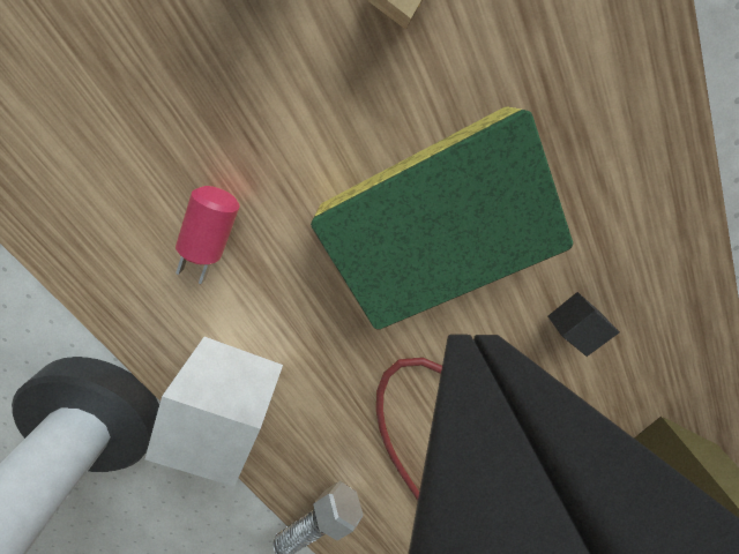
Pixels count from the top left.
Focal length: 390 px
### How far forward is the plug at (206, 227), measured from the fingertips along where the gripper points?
The forward distance from the fingertips along the gripper's axis to the plug at (206, 227) is 3.6 in.

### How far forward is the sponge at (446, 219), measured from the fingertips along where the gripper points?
The forward distance from the fingertips along the gripper's axis to the sponge at (446, 219) is 3.3 in.

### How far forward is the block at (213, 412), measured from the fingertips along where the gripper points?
The forward distance from the fingertips along the gripper's axis to the block at (213, 412) is 2.5 in.

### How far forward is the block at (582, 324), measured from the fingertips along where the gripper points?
The forward distance from the fingertips along the gripper's axis to the block at (582, 324) is 3.5 in.

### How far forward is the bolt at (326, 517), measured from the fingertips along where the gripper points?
The forward distance from the fingertips along the gripper's axis to the bolt at (326, 517) is 3.5 in.

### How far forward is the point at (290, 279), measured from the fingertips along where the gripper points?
The forward distance from the fingertips along the gripper's axis to the point at (290, 279) is 4.5 in.

